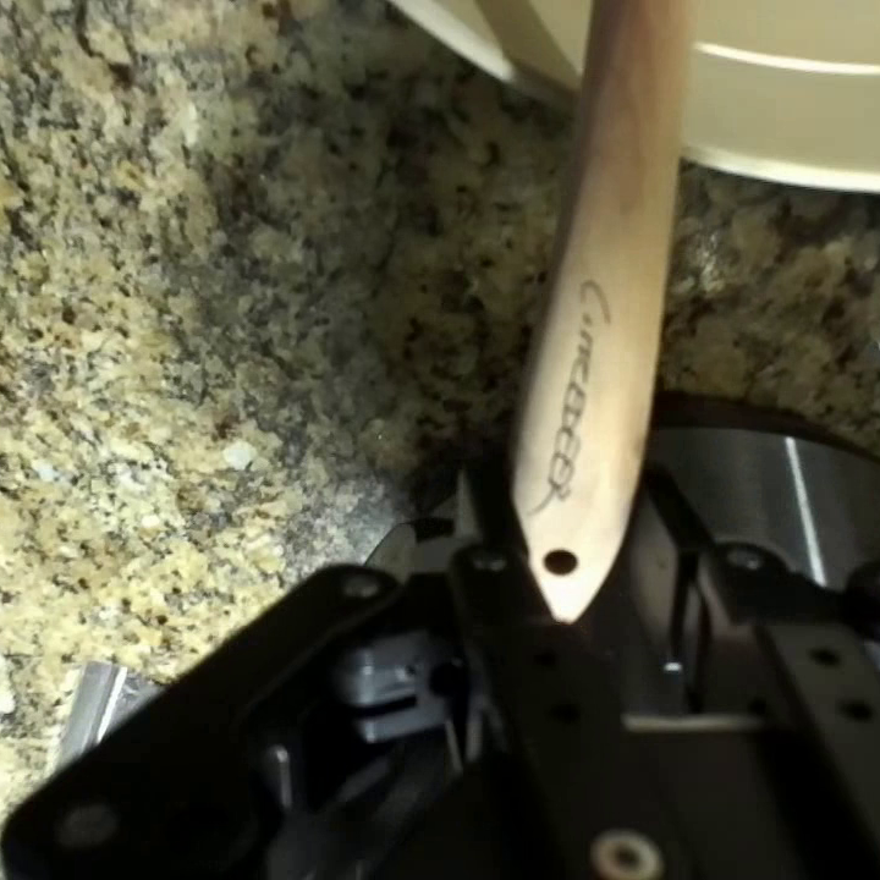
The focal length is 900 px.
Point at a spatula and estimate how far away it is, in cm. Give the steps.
Pixel: (601, 304)
Edge pixels: (549, 298), (662, 316)
Apparent span = sqrt((662 - 549)**2 + (316 - 298)**2) = 114 px
Physical span ~ 1.9 cm
Distance from the camera = focal length * physical span / apparent span = 900 * 1.9 / 114 = 15.0 cm
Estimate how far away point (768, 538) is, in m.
0.26
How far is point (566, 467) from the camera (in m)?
0.15
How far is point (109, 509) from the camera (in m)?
0.41
